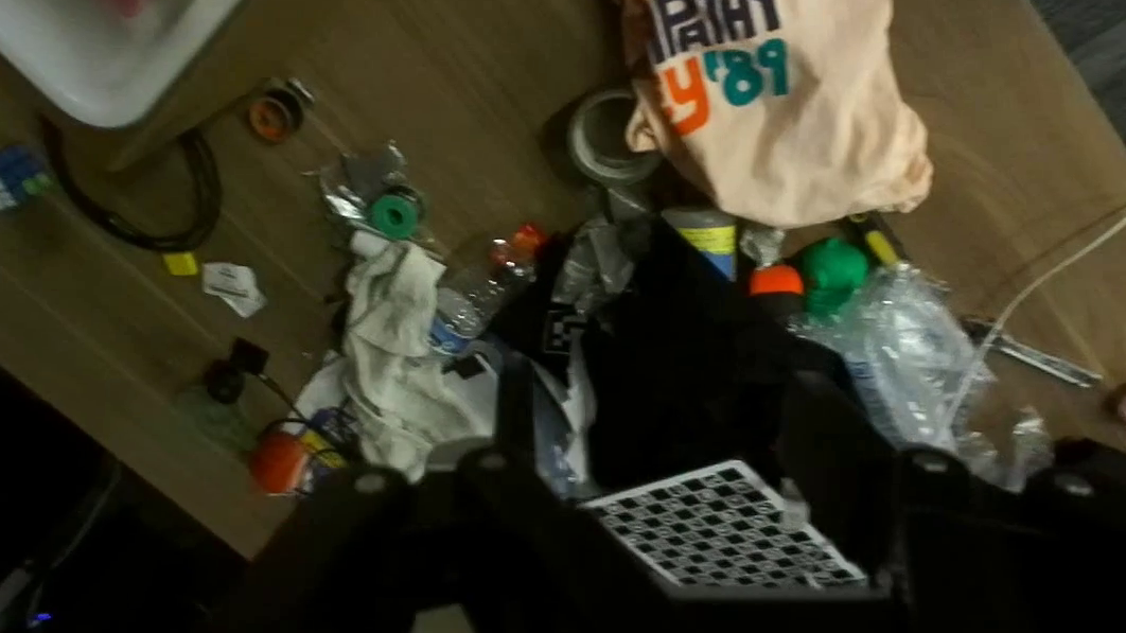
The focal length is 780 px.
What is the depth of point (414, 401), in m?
0.912
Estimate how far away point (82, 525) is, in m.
2.324
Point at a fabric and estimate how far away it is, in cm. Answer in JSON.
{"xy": [774, 113], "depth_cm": 61.4}
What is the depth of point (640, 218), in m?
0.759
